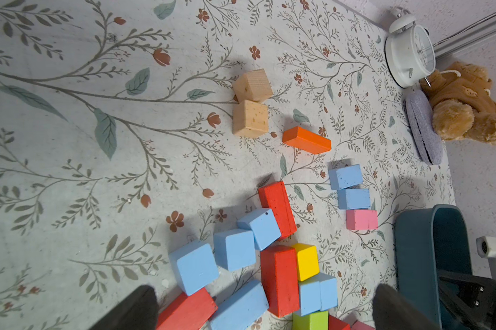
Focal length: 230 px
Is it correct to say that the blue cube at x=191, y=259 sits nearer to the camera than the pink brick at x=361, y=218? Return JSON. -> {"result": "yes"}
If the wrist camera were aimed at the orange block at x=300, y=139, which way should it pan to aim at the blue cube at x=191, y=259, left or right? Return JSON. -> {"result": "left"}
Which side of the image, left or right, is nearer to the pink brick at x=361, y=218? Return JSON. -> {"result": "right"}
Which way would a fan aimed from the blue cube at x=191, y=259 at the pink brick at x=361, y=218 push the air, left or right as seen by the camera? Return JSON. -> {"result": "right"}
